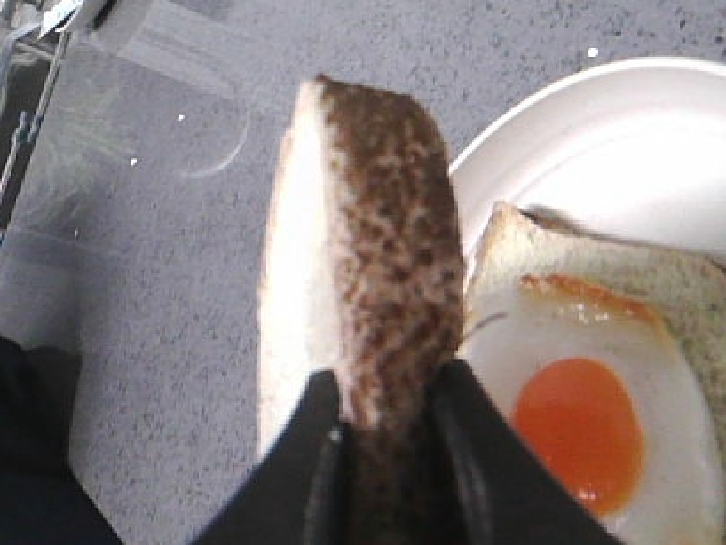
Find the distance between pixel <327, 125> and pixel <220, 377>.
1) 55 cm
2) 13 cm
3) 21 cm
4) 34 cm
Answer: 4
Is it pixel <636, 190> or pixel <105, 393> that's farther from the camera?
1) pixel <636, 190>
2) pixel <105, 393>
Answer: 2
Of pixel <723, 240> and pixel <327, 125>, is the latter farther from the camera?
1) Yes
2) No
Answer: 2
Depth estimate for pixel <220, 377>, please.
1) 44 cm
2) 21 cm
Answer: 1
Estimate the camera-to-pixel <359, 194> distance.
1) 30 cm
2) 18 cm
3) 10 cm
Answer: 3
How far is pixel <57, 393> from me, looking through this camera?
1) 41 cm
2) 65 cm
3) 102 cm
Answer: 2
